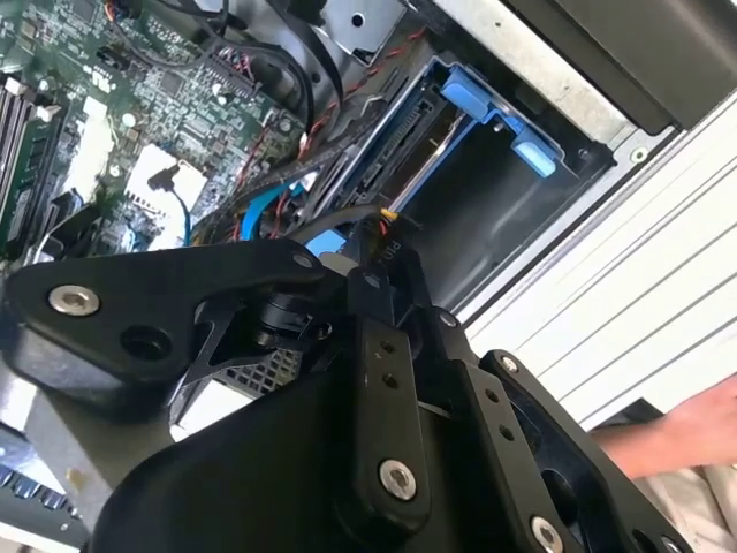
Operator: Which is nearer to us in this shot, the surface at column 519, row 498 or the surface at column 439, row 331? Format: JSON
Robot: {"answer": "surface at column 519, row 498"}
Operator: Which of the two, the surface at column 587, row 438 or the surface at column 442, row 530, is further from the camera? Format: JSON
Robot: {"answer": "surface at column 587, row 438"}
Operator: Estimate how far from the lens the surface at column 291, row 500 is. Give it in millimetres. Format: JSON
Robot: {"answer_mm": 63}
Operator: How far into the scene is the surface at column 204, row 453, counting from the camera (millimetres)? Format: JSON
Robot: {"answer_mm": 63}
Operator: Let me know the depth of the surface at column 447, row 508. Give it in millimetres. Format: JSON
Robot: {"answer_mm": 73}
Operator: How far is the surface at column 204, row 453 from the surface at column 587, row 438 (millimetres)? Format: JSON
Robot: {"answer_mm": 81}
